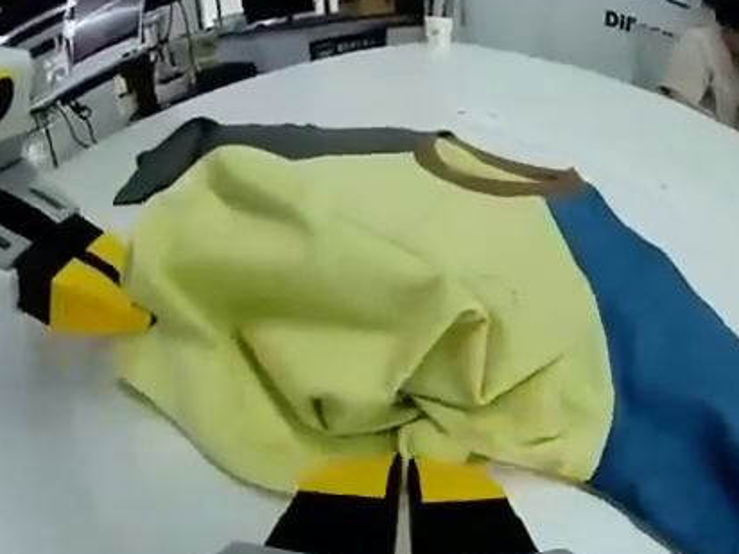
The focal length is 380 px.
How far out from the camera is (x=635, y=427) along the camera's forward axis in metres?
0.114

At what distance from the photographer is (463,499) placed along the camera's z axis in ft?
0.262

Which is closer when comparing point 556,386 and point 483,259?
point 556,386

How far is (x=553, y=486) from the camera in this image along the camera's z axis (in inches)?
4.31

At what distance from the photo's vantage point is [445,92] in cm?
56.7

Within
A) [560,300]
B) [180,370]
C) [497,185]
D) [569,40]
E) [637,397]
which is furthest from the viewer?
[569,40]

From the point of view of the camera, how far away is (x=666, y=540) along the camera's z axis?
3.02 inches

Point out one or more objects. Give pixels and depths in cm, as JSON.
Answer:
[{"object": "blue panel", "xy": [693, 391], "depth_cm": 11.2}, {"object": "yellow cloth", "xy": [354, 302], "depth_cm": 14.2}]

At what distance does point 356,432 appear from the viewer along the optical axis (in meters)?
0.130

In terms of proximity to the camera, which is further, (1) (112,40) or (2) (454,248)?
(1) (112,40)

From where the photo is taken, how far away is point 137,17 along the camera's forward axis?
1.694ft

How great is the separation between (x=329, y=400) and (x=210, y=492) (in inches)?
2.75

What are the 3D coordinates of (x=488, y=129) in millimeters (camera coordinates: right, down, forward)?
(134, -169, 395)

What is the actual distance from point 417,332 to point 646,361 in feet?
0.352

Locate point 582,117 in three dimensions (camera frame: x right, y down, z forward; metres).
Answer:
(0.276, -0.213, 0.410)

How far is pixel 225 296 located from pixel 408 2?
8.620 feet

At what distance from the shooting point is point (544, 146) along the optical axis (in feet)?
1.115

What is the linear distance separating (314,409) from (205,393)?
0.167 ft
